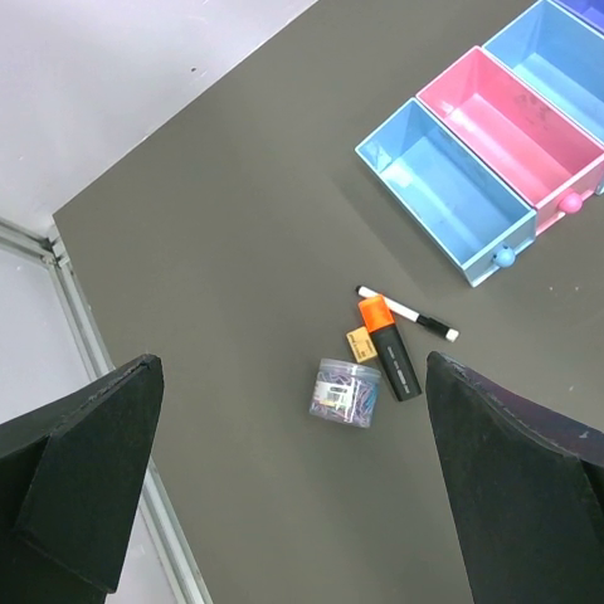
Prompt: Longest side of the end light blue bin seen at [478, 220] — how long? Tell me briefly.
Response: 7.2 in end to end.

